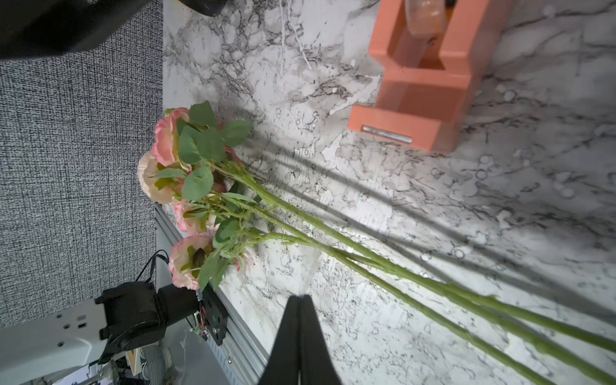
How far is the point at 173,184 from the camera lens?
0.290 meters

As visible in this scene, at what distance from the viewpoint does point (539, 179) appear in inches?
4.45

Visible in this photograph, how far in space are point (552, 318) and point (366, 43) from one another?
0.653ft

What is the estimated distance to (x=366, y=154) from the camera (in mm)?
178

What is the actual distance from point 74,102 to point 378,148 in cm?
63.8

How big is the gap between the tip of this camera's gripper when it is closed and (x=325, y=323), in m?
0.147

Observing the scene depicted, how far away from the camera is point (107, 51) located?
1.543 feet

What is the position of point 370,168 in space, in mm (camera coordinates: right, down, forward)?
(57, -14, 177)

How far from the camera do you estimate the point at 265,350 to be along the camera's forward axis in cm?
29.2

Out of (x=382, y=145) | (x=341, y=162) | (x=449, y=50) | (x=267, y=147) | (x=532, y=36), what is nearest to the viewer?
(x=449, y=50)

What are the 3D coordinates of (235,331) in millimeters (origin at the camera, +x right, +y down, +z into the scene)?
(-107, 219, 349)

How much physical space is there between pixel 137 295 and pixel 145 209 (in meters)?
0.357

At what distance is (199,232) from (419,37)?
34.2 centimetres

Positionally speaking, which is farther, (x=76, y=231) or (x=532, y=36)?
(x=76, y=231)

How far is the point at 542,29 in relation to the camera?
0.109 meters

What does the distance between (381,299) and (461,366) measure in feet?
0.189

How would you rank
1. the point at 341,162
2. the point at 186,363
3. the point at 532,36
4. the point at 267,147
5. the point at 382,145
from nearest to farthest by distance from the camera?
the point at 532,36 → the point at 382,145 → the point at 341,162 → the point at 267,147 → the point at 186,363

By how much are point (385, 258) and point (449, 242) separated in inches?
1.84

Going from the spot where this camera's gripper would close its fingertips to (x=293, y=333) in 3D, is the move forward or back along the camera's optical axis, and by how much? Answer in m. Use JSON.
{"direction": "back", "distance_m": 0.025}

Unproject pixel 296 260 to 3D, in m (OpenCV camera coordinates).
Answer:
(-0.005, 0.077, 0.241)

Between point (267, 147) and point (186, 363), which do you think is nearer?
point (267, 147)

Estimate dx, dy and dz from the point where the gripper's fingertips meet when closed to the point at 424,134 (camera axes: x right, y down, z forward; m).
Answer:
(0.055, -0.073, 0.001)

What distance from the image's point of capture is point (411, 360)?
163 mm

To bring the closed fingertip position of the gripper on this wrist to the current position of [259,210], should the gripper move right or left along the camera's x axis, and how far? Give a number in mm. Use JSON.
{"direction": "left", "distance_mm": 45}

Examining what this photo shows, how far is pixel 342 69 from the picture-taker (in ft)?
0.616

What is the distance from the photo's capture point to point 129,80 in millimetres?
510
